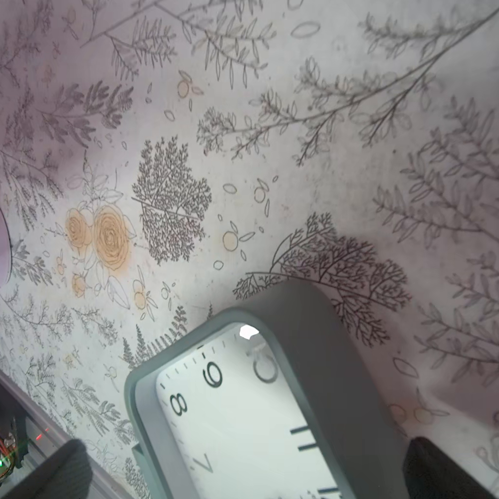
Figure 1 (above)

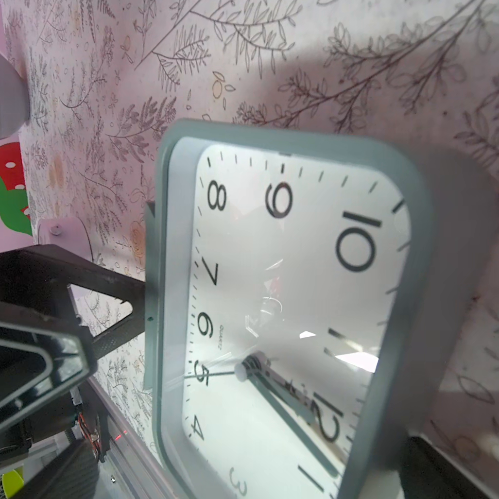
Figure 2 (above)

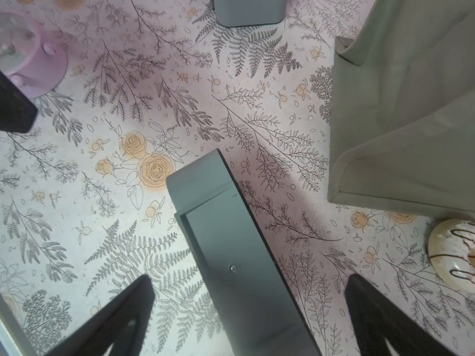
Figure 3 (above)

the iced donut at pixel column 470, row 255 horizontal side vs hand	Right.
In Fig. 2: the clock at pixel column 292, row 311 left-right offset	1.4 cm right.
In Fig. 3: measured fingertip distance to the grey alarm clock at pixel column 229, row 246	2.9 cm.
